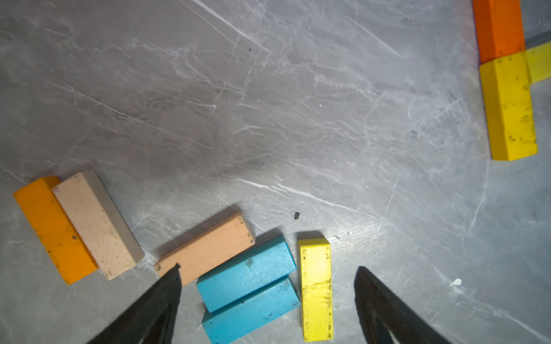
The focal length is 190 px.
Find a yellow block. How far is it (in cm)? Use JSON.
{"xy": [314, 248], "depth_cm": 17.8}
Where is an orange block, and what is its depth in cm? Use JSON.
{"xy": [71, 257], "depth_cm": 16.7}
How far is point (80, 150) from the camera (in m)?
0.175
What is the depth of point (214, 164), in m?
0.182
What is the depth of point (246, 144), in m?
0.183
